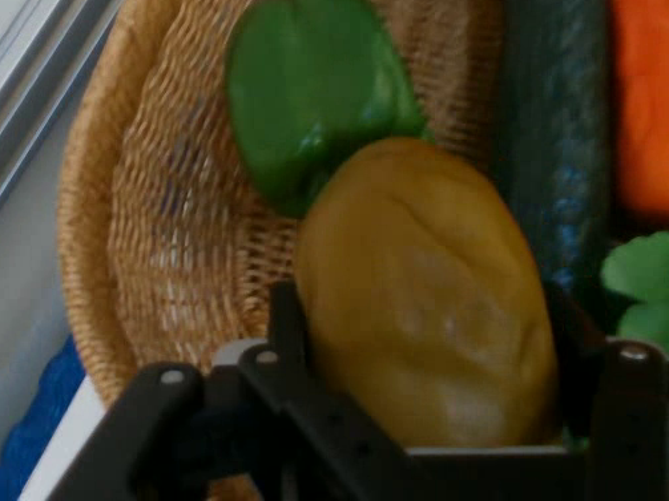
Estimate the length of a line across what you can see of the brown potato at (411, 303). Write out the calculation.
Physical size ≈ 4.7 cm
Endpoints: (310, 329), (537, 271)
Apparent size = sqrt((537 - 310)^2 + (329 - 271)^2) = 234 px
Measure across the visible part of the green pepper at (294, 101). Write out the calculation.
Physical size ≈ 6.5 cm
Endpoints: (233, 133), (396, 49)
Apparent size = sqrt((396 - 233)^2 + (133 - 49)^2) = 183 px
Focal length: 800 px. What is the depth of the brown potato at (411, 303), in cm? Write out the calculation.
Distance = focal length * physical size / apparent size = 800 * 4.7 / 234 = 16.1 cm
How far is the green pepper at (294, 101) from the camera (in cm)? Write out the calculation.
Distance = focal length * physical size / apparent size = 800 * 6.5 / 183 = 28.4 cm
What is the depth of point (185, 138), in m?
0.31
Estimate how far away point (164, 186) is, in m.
0.31
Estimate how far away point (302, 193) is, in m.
0.29
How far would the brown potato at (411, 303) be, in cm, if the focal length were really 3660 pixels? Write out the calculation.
Distance = focal length * physical size / apparent size = 3660 * 4.7 / 234 = 73.5 cm
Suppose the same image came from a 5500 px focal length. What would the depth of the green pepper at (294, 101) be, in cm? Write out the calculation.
Distance = focal length * physical size / apparent size = 5500 * 6.5 / 183 = 195.4 cm
